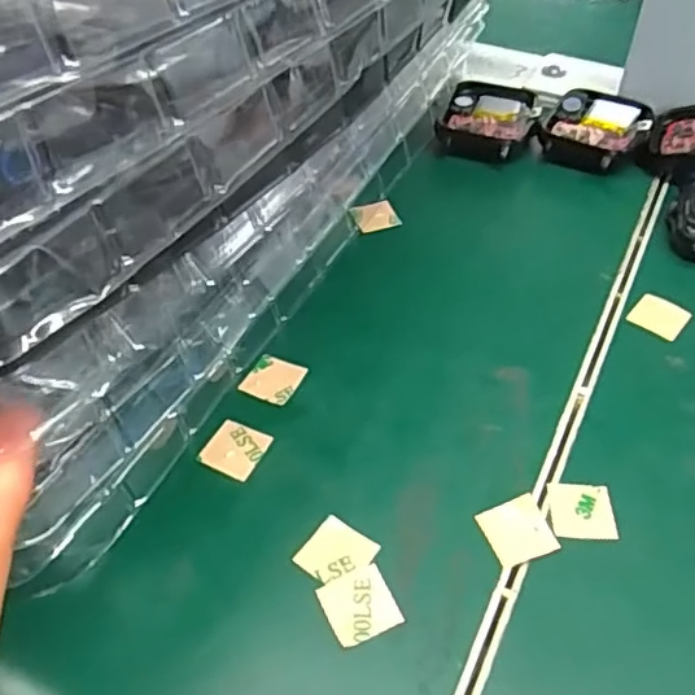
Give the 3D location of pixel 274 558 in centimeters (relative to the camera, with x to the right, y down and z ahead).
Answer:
(-1.8, 5.0, 17.6)

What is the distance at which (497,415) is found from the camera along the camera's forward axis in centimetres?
20.5

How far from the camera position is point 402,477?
0.19m

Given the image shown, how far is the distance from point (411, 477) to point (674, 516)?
2.61 inches

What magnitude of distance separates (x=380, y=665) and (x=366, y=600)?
0.01 m

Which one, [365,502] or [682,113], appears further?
[682,113]

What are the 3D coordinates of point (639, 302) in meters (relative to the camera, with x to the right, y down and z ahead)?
(0.094, -0.014, 0.237)

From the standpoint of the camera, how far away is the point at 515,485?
0.619 ft

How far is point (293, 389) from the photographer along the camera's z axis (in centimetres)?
21.3

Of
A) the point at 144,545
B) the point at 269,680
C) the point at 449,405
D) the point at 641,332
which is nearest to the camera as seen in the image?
the point at 269,680

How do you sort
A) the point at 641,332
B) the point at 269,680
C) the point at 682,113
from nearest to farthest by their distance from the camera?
1. the point at 269,680
2. the point at 641,332
3. the point at 682,113

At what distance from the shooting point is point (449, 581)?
0.560 feet

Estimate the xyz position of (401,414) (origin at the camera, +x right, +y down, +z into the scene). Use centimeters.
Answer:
(1.5, 1.9, 20.4)

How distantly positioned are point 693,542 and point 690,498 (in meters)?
0.01

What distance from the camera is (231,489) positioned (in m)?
0.19

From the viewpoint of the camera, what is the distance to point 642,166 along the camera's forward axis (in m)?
0.28

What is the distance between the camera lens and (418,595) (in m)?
0.17

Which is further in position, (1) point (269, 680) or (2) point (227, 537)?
(2) point (227, 537)

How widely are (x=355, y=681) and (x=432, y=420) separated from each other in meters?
0.07

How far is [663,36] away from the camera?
29.2 centimetres

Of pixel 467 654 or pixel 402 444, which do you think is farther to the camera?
pixel 402 444

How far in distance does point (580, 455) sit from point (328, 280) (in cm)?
9.8

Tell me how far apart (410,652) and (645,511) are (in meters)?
0.07
